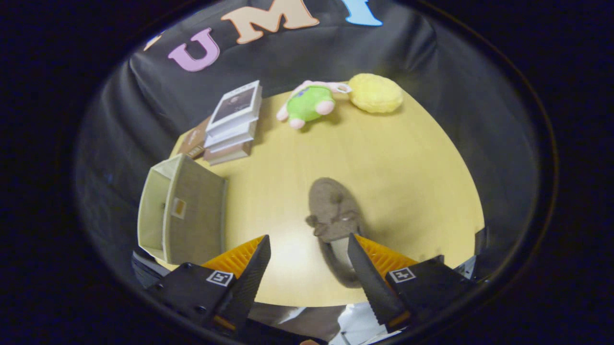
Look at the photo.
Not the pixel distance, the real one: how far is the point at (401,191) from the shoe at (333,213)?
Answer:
0.168m
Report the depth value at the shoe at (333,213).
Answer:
0.233m
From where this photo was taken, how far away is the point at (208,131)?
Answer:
0.395m
